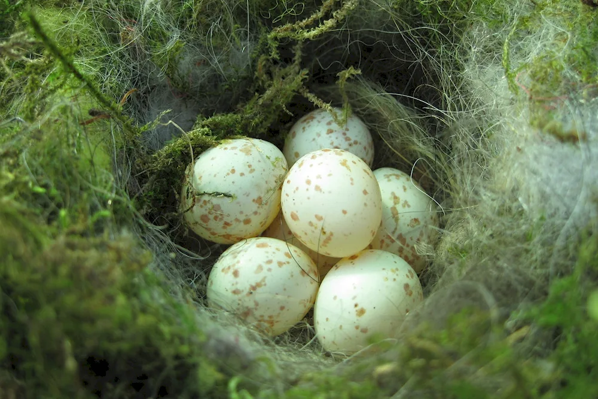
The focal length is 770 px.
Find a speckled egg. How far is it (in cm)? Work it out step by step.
Position in the image: (264, 283)
Opposite edges: (210, 275), (316, 292)
Span in pixels = sqrt((316 - 210)**2 + (292 - 275)**2) = 107 px
Physical span ~ 1.4 cm
Depth = focal length * physical span / span in pixels = 770 * 1.4 / 107 = 10.1 cm
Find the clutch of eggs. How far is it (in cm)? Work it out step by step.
Position in the image: (311, 232)
Opposite edges: (189, 166), (421, 291)
Span in pixels = sqrt((421 - 189)**2 + (291 - 166)**2) = 264 px
Physical span ~ 3.5 cm
Depth = focal length * physical span / span in pixels = 770 * 3.5 / 264 = 10.2 cm
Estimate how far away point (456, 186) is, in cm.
10.7
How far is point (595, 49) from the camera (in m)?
0.096
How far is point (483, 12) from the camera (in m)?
0.108
